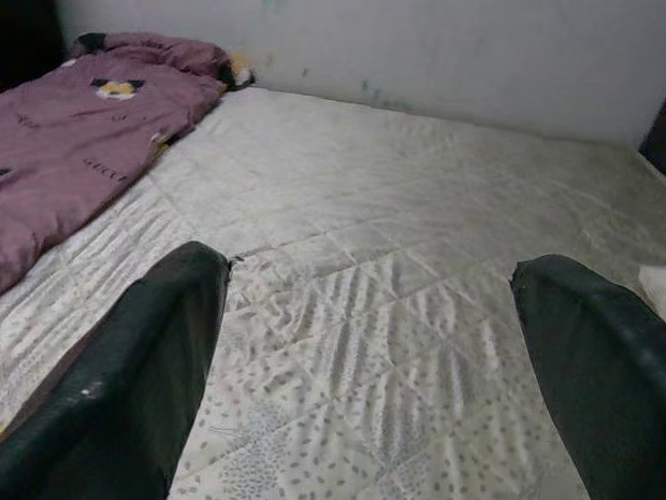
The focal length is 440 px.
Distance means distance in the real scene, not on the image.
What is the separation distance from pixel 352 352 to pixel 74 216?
1.656 feet

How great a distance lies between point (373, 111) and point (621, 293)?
131.3 centimetres

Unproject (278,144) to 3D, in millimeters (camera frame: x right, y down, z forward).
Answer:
(-130, -253, 1051)

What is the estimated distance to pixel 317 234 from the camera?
770 millimetres

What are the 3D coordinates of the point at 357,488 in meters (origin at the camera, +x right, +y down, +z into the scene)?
(0.024, 0.236, 0.433)

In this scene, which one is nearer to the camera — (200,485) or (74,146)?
(200,485)

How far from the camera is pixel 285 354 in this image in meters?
0.556

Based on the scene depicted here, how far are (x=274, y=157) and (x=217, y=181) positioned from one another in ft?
0.540

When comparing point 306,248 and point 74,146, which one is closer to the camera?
point 306,248

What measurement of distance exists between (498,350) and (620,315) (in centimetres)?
57.8

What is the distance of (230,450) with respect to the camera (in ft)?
1.478

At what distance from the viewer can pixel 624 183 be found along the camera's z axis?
1.099 metres

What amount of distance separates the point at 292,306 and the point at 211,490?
0.261 metres

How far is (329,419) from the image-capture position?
19.29 inches

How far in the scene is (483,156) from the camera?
113.4 cm

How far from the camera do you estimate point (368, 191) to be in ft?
3.003

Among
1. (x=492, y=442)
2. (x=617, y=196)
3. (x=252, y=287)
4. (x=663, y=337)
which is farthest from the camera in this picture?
(x=617, y=196)

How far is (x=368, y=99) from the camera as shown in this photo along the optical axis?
1.360 m

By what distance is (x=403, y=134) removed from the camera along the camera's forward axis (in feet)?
3.916

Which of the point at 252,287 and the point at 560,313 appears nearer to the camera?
the point at 560,313

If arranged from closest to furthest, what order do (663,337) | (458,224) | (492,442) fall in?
(663,337) → (492,442) → (458,224)

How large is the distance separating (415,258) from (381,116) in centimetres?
67.1

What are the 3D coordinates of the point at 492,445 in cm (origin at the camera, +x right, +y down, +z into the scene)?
(17.8, 21.8, 48.7)
